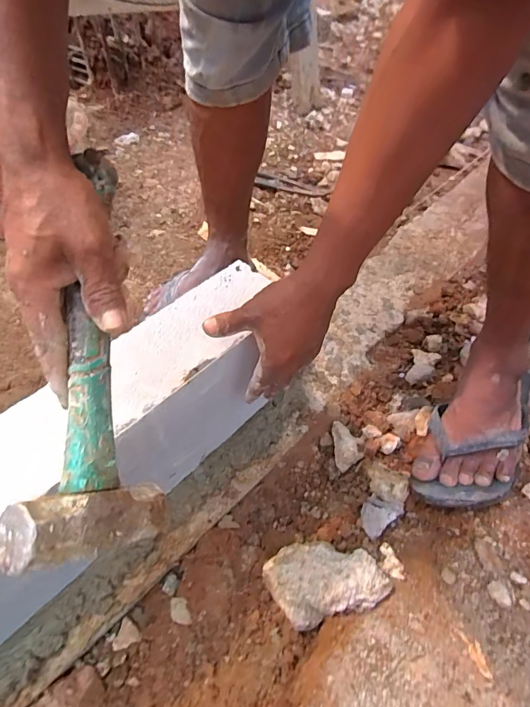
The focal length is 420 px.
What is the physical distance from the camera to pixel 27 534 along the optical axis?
222 millimetres

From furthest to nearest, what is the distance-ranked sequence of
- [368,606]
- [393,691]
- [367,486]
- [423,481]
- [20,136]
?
[367,486] → [423,481] → [368,606] → [393,691] → [20,136]

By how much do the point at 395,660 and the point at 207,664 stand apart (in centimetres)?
20.9

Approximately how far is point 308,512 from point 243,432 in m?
0.14

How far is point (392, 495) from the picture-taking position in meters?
0.53

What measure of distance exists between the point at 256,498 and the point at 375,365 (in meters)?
0.30

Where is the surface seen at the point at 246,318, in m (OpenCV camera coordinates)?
(-0.018, -0.034, 0.405)

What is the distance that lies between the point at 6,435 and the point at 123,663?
29.0cm

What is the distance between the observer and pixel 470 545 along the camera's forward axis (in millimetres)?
458

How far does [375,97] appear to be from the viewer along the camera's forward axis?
29.5 centimetres

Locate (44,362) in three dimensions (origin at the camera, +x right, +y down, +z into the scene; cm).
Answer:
(-14.5, 0.6, 27.7)

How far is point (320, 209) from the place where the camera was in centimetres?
96.7

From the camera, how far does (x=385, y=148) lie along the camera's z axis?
299mm

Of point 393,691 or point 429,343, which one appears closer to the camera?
point 393,691

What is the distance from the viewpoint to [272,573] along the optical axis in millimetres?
453

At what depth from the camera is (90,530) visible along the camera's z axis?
9.91 inches

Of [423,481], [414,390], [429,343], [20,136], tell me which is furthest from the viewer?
[429,343]

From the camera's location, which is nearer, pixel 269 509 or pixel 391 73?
pixel 391 73

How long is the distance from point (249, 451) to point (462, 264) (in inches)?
24.73

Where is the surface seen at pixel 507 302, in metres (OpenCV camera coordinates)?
(0.262, -0.055, 0.456)

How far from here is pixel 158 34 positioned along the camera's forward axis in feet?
4.89

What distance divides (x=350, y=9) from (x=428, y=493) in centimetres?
188.4

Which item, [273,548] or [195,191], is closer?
[273,548]
